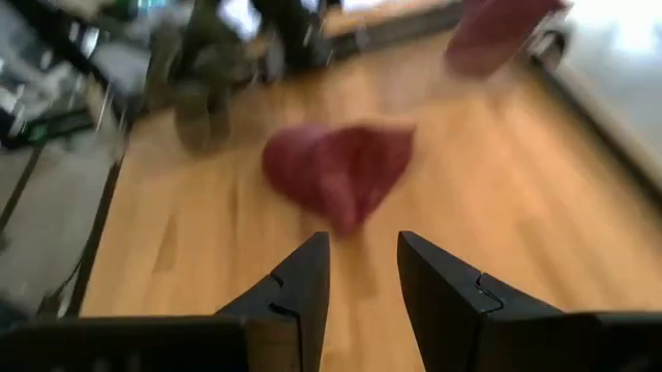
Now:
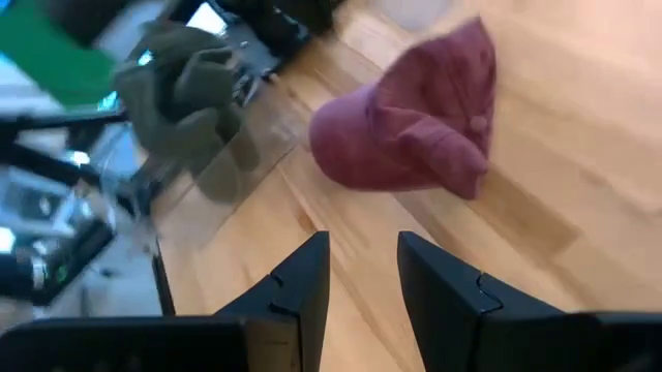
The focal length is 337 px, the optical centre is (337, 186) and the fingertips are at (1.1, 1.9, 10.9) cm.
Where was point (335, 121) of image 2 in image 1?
[289, 141]
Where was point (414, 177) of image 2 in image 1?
[315, 206]
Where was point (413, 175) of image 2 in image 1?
[315, 204]
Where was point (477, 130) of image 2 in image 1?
[366, 200]
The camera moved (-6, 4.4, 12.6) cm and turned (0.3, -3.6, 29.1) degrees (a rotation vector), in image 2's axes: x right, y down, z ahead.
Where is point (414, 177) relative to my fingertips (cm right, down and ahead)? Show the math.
Match in image 1: (315, 206)
Lens distortion: small
With the camera's turn undone = (315, 206) rotated by (-0.3, 3.6, -29.1) degrees = (348, 211)
Shift in x = 348 - 414 = -66 px
Pixels from centre = 348 - 337 = 11 px
Depth = (focal length * move right - pixels from centre * move ahead) / shift = (337 * (-6) - 11 * 12.6) / (-66) = (-2022 - 138.6) / (-66) = -2160.6 / (-66) = 32.7 cm
Right of the camera = (x - centre x) * depth / focal length = (414 - 337) * 32.7 / 337 = 7.5 cm
Down from the camera = (y - centre y) * depth / focal length = (177 - 186) * 32.7 / 337 = -0.9 cm
Offset = (right, down, depth) - fingertips = (7.5, -0.9, 32.7) - (1.1, 1.9, 10.9) = (6.4, -2.8, 21.8) cm
Would the fingertips close on that exact spot? no
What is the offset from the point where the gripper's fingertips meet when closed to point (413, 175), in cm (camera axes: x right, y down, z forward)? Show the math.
Match in image 1: (315, 204)
Lens distortion: small
With the camera's turn undone = (315, 204) rotated by (-0.3, 3.6, -29.1) degrees = (347, 209)
Shift in x = 347 - 413 = -66 px
Pixels from centre = 347 - 337 = 10 px
Depth = (focal length * move right - pixels from centre * move ahead) / shift = (337 * (-6) - 10 * 12.6) / (-66) = (-2022 - 126) / (-66) = -2148 / (-66) = 32.5 cm
Right of the camera = (x - centre x) * depth / focal length = (413 - 337) * 32.5 / 337 = 7.3 cm
Down from the camera = (y - centre y) * depth / focal length = (175 - 186) * 32.5 / 337 = -1.1 cm
Offset = (right, down, depth) - fingertips = (7.3, -1.1, 32.5) - (1.1, 1.9, 10.9) = (6.2, -3.0, 21.6) cm
Would the fingertips close on that exact spot? no
